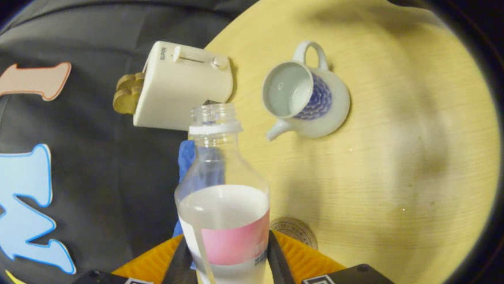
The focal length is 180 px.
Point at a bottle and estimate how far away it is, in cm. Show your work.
Location: (221, 192)
Edge pixels: (177, 213), (268, 193)
Size in the image = √((268 − 177)² + (213 − 193)²) = 93 px
True size ≈ 5.2 cm
Depth = focal length × true size / size in the image = 180 × 5.2 / 93 = 10.1 cm
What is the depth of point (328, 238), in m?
0.18
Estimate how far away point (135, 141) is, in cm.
41.2
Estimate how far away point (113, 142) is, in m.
0.38
